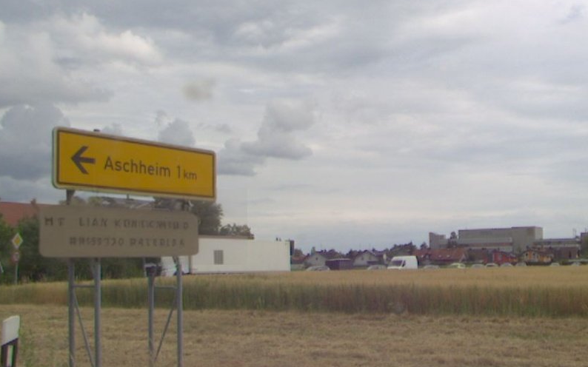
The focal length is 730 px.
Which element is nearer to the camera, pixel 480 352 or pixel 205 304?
pixel 480 352

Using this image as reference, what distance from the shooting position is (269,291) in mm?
24756

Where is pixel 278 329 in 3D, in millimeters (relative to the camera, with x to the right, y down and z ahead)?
(-338, 3301, 16992)

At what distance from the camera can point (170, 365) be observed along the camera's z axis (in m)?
11.8

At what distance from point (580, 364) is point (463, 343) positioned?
9.33 ft

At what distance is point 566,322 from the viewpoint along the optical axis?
56.2ft

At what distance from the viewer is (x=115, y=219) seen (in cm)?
805

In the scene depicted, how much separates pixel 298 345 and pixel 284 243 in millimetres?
56325

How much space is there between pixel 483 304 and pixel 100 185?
15.0 m

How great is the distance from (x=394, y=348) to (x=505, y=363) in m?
2.40

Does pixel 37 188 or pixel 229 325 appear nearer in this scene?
pixel 37 188

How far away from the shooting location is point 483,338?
14393 mm

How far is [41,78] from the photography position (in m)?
7.61

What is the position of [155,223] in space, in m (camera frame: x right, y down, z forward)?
(-1.54, 0.44, 8.43)

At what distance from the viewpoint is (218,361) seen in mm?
12242

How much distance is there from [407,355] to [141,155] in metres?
6.01

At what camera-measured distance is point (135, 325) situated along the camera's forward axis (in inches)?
757

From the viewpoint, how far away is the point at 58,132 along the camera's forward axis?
7.70 m

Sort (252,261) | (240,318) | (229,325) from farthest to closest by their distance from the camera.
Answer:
(252,261), (240,318), (229,325)

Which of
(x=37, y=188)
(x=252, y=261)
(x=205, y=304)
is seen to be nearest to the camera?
(x=37, y=188)

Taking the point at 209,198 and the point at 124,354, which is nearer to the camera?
the point at 209,198

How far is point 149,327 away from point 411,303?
742 cm

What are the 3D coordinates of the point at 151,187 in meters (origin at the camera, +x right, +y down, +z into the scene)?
(-1.58, 0.05, 8.41)
